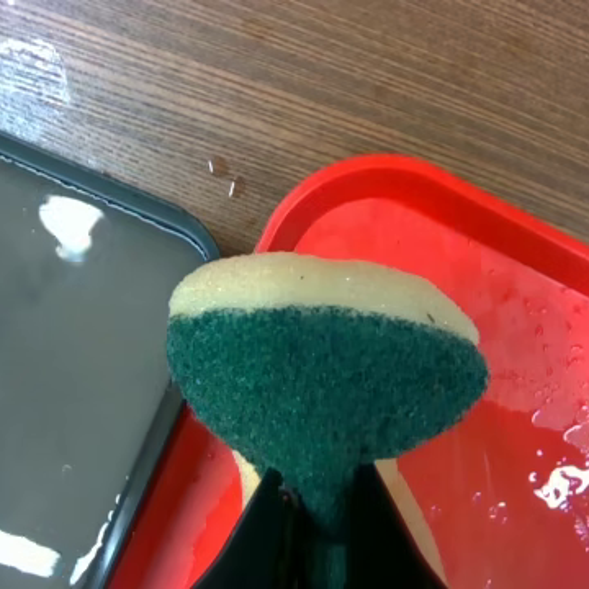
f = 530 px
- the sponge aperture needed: 4.5 cm.
